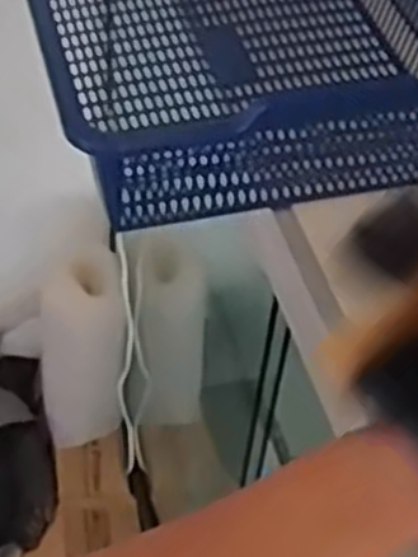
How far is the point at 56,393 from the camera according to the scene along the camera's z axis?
1.32 metres

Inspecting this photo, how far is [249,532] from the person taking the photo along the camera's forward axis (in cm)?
42.2

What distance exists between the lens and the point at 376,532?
42.8 cm

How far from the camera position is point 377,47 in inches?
26.70

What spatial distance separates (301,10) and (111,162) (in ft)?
0.90

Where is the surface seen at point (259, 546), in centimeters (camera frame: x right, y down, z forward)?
(2.1, 11.3, 42.0)

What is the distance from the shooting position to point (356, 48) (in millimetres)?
678

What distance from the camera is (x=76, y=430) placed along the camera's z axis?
1344 millimetres

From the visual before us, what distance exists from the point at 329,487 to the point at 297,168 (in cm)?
20.0

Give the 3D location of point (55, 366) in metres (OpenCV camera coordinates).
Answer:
(-0.209, 0.120, 1.311)

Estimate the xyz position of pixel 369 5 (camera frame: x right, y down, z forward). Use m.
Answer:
(0.113, -0.194, 0.706)

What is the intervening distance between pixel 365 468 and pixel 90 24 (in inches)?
15.36

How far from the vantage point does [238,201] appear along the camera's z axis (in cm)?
55.9

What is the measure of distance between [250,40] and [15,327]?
85.0 centimetres

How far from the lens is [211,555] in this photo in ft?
1.38

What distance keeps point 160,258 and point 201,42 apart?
498 millimetres

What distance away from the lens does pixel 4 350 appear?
1432 millimetres
